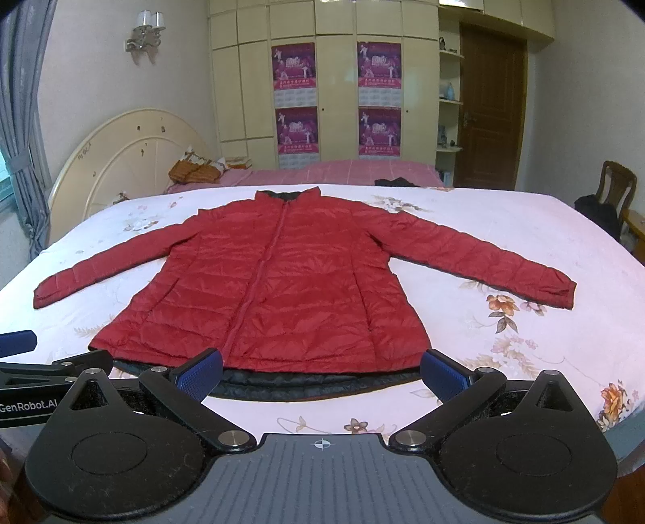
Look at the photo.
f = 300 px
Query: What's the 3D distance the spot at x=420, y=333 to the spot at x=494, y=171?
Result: Approximately 3.46 m.
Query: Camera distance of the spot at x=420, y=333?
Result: Approximately 0.36 m.
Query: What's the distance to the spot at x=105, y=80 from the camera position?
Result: Approximately 1.11 m.
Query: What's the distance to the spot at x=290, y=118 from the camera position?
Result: Approximately 2.50 m.
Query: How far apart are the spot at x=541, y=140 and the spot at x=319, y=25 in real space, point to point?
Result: Approximately 2.55 m.
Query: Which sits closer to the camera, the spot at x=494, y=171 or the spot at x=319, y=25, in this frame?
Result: The spot at x=319, y=25.
